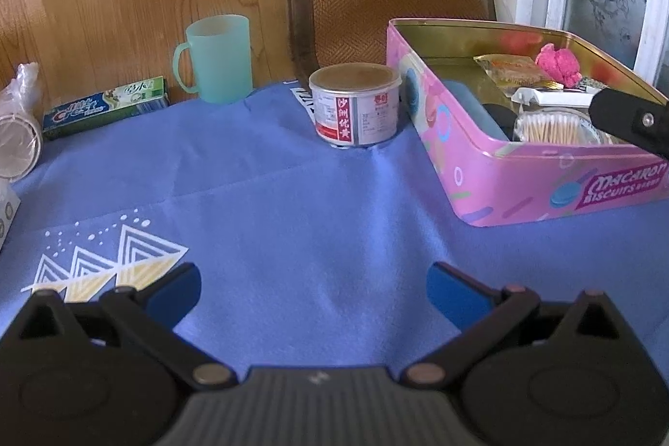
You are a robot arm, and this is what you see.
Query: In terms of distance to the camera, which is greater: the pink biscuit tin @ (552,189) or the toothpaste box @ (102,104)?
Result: The toothpaste box.
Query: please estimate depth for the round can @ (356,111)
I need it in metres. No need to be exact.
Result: 0.31 m.
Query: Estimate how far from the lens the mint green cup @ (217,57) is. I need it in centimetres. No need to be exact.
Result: 41 cm.
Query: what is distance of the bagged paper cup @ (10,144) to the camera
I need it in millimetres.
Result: 329 mm.
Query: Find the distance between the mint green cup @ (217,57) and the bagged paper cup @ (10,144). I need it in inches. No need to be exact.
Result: 12 in.
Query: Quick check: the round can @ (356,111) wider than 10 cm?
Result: No.
